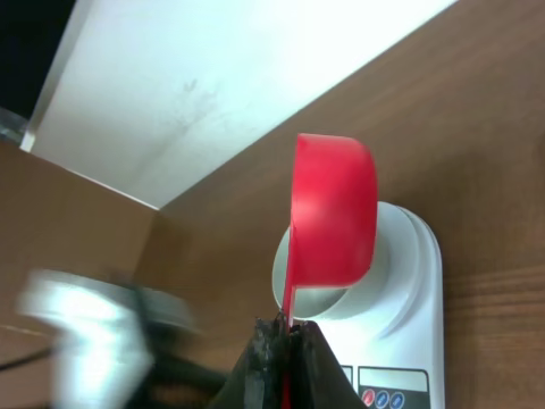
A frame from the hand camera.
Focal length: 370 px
The camera is separated from the point at (x=45, y=185) by 98.8cm.
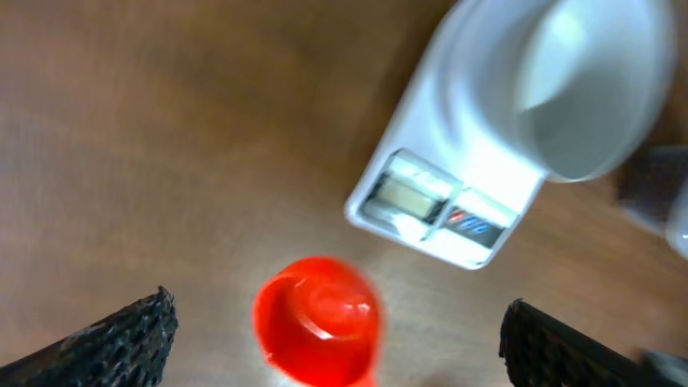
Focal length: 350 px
The camera is separated from the point at (x=197, y=212) by 22.9cm.
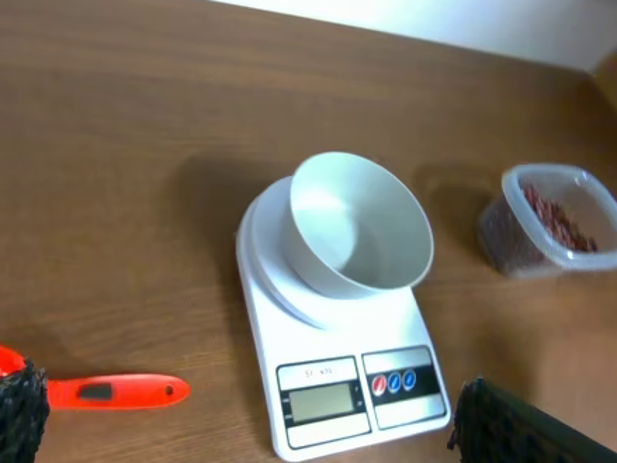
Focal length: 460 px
The camera is separated from the point at (x=85, y=72) by 40.9cm.
